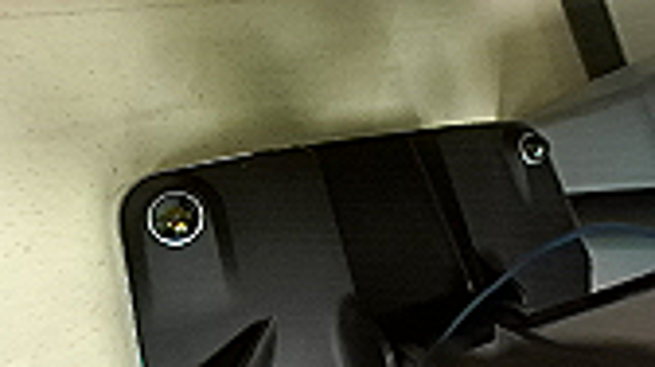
Question: What is the distance between the camera and the point at 434,25? I need it in mm. No need to be exact.
Answer: About 950mm.

Question: Estimate the distance that separates the point at 21,251 and the point at 247,349. I need it in mm. No need to be exact.
Answer: About 648mm.

Question: The point at 633,99 or the point at 337,247, farther from camera?
Answer: The point at 633,99.

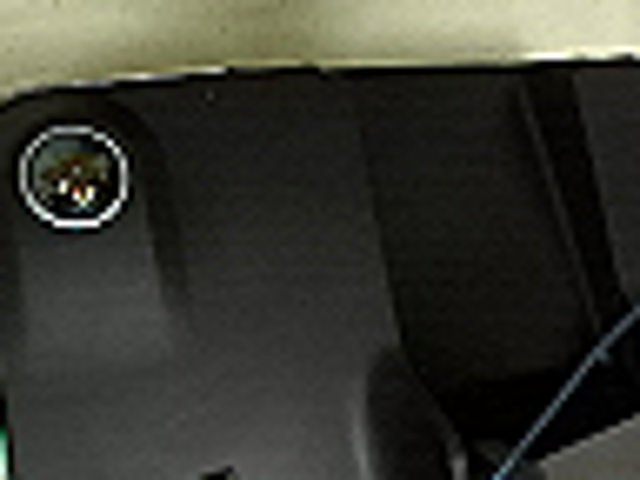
Question: What is the distance between the camera and the point at 276,343? I need it in mm. No need to be exact.
Answer: About 358mm.

Question: Estimate the distance that separates the point at 3,423 and the point at 323,76. I need it in mm. No need to be exact.
Answer: About 270mm.

Question: The point at 110,303 or the point at 323,76, farther from camera?
Answer: The point at 323,76.

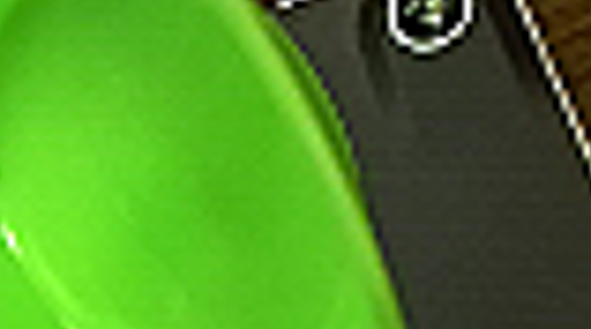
Question: What is the distance between the camera and the point at 48,145? I need it in mm. No need to be exact.
Answer: About 173mm.

Question: Estimate the distance that separates the point at 48,145 and the point at 273,123. I need it in mm. No need to be exact.
Answer: About 66mm.

Question: The point at 430,78 or the point at 175,295, farther from camera?
Answer: The point at 430,78.

